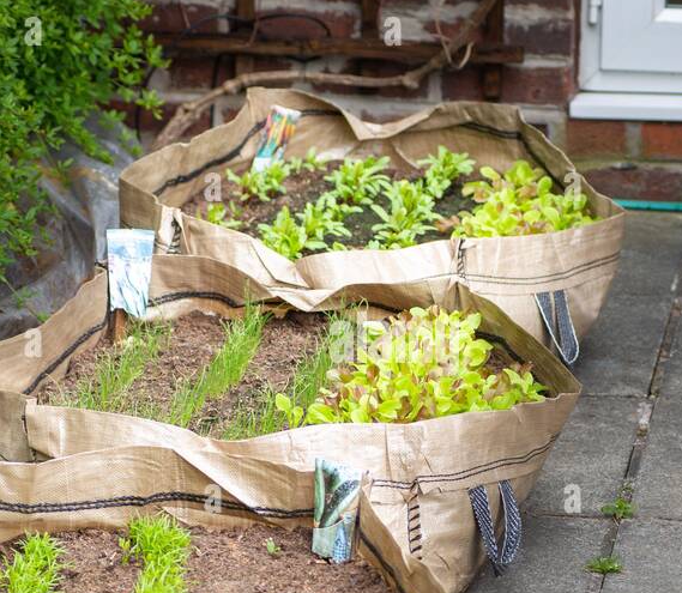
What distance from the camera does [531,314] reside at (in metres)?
4.40

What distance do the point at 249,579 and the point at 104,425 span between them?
47cm

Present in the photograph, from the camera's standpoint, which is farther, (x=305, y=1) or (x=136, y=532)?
(x=305, y=1)

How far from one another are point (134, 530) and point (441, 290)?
42.5 inches

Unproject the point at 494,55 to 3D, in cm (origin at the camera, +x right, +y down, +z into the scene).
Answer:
(45, -70, 586)

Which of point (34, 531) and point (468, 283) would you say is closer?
point (34, 531)

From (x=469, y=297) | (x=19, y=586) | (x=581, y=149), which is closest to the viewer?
(x=19, y=586)

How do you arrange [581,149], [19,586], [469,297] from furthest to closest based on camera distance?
[581,149] > [469,297] > [19,586]

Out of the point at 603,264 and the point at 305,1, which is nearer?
the point at 603,264

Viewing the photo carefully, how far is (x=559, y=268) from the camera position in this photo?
14.5 feet

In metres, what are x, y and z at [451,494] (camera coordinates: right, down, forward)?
(0.20, 0.35, 3.51)

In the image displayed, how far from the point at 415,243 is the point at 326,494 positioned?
1482 millimetres

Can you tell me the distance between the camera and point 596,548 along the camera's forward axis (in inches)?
152

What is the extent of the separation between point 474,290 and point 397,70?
1.84 meters

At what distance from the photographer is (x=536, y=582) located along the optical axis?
371 centimetres

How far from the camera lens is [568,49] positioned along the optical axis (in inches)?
232

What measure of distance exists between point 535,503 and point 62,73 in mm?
1563

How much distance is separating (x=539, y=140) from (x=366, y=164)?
0.45m

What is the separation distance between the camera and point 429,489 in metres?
3.48

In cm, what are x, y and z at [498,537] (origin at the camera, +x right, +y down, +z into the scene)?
(29, 44, 362)

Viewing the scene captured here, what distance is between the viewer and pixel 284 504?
11.0ft

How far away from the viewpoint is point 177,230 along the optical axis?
14.7ft

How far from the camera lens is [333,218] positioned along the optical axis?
15.9 feet
